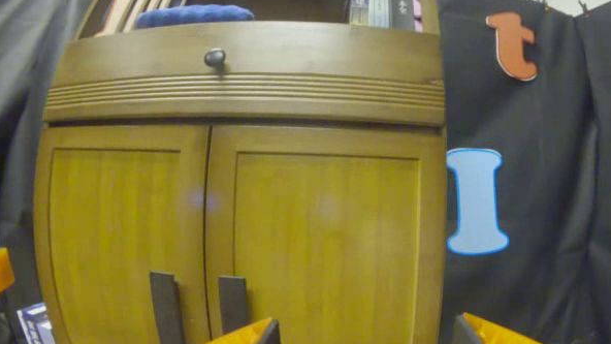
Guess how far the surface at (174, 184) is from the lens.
The surface at (174, 184) sits about 37.8 centimeters away.
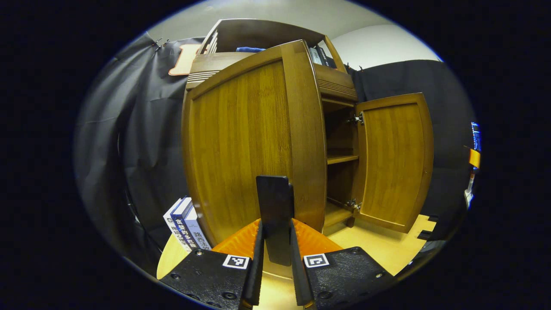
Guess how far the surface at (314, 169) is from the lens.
The surface at (314, 169) sits about 11.7 centimeters away.
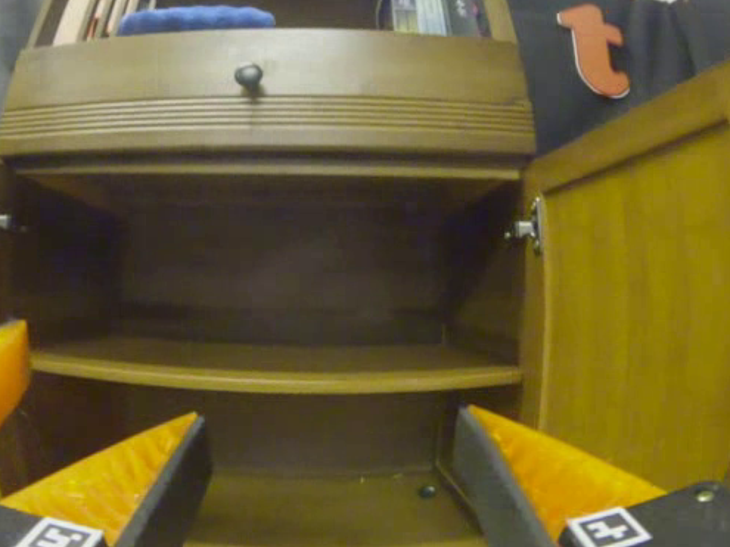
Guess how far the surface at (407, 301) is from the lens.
The surface at (407, 301) sits about 80.5 centimeters away.
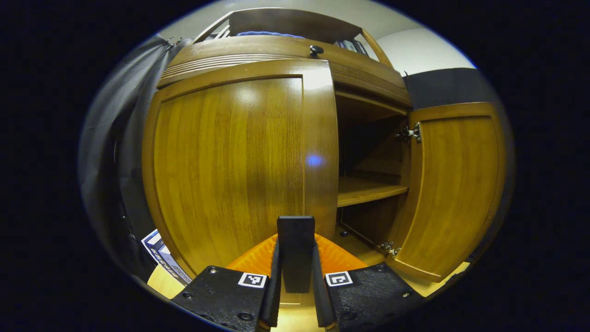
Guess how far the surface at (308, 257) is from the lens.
The surface at (308, 257) sits about 10.4 centimeters away.
